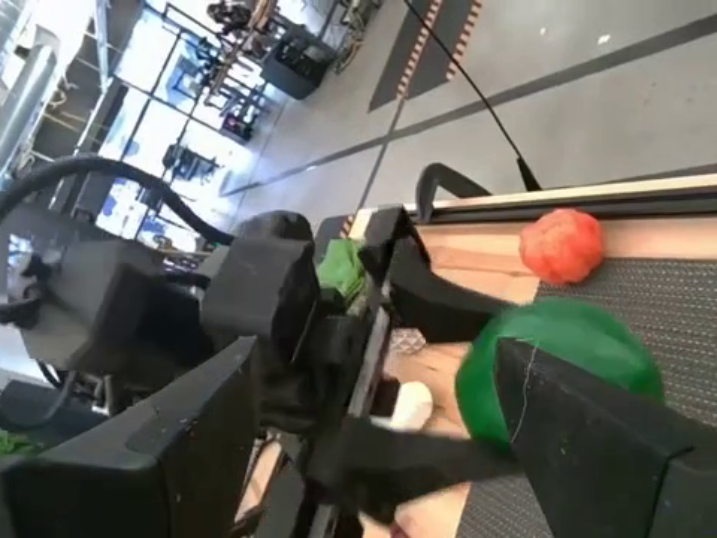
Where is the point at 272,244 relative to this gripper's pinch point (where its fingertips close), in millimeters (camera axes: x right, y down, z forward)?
(-42, -30, 94)

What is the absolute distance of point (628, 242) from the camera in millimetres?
462

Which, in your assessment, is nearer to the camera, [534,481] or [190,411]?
[190,411]

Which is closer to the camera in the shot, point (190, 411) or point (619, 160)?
point (190, 411)

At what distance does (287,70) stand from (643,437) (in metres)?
5.445

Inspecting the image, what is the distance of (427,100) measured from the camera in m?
2.866

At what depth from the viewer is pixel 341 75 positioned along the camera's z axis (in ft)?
15.066

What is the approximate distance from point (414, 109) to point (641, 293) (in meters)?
2.733

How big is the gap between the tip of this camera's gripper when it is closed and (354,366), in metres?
0.123

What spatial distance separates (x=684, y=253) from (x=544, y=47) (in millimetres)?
2020

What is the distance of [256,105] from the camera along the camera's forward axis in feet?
18.878

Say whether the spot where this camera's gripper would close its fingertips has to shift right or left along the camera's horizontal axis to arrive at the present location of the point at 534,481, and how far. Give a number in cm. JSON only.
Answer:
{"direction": "right", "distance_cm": 2.7}

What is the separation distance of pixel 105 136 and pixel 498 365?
5945 millimetres

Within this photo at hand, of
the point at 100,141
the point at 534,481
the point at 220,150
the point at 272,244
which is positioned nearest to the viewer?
the point at 534,481

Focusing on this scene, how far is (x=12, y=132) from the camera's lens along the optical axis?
4.554m

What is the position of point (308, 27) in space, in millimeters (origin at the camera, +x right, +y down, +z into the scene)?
(-520, -2487, 4987)

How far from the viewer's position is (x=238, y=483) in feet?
0.285

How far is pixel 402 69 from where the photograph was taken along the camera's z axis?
3396 mm

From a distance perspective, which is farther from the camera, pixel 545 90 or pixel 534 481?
pixel 545 90

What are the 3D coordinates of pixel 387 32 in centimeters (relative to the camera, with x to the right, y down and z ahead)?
(23.3, -192.5, 396.0)

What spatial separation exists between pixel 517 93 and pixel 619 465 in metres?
2.316

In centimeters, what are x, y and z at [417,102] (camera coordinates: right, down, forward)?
(35.5, -101.3, 297.5)

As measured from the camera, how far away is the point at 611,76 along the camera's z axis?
171.1 centimetres

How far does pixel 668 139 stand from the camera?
4.658 feet

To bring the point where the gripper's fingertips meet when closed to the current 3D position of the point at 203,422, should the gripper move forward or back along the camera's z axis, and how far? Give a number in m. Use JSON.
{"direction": "back", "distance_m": 0.040}

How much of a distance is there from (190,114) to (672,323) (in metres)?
5.768

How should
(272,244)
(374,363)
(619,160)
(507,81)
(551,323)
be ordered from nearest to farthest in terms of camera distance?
(551,323)
(272,244)
(374,363)
(619,160)
(507,81)
